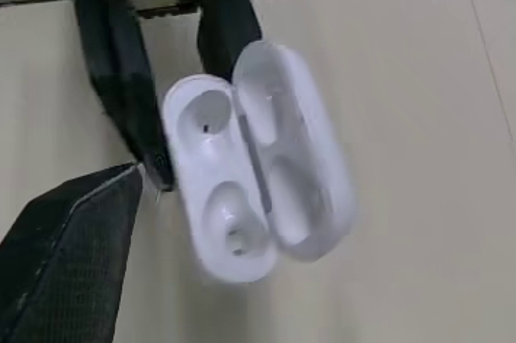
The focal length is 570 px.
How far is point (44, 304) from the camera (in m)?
0.063
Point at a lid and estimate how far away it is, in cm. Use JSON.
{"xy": [287, 89], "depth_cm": 13.6}
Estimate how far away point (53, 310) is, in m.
0.065
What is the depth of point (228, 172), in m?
0.139
